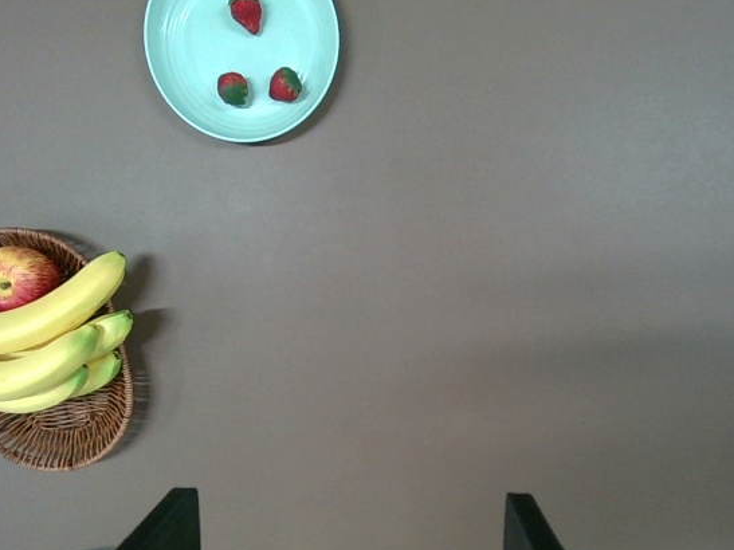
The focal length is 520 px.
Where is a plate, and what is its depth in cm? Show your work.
Pixel: (195, 43)
Edges: (150, 69), (334, 69)
Size in pixels = 334 - 150 = 184 px
Real size ≈ 18.9 cm
Distance = focal length × real size / size in pixels = 520 × 18.9 / 184 = 53.4 cm
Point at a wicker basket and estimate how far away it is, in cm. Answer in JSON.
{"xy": [66, 436], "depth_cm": 61.7}
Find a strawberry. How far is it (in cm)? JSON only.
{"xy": [283, 90], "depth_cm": 52.6}
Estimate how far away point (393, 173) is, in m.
0.57
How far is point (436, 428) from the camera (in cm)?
62.1
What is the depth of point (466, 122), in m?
0.56
